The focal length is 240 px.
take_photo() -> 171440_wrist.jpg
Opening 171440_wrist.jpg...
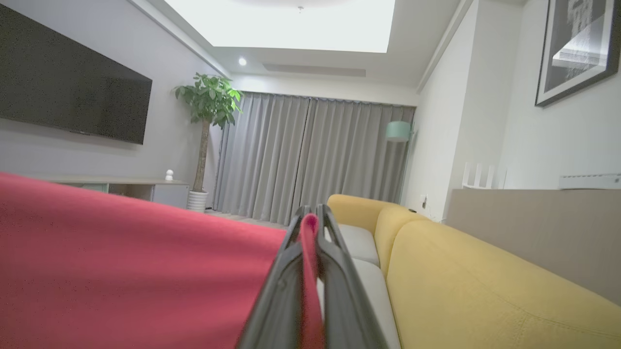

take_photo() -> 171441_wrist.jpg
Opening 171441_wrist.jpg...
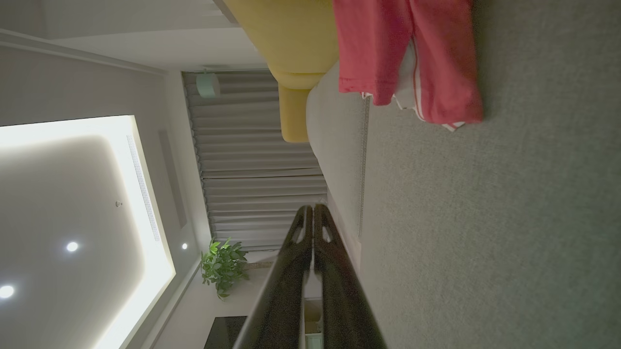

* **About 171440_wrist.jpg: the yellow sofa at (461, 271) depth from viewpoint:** 0.6 metres
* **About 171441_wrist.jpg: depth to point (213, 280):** 3.3 metres
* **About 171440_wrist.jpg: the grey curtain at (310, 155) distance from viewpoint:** 3.7 metres
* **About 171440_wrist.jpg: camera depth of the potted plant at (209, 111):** 3.2 metres
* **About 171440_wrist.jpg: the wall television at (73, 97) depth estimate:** 1.8 metres
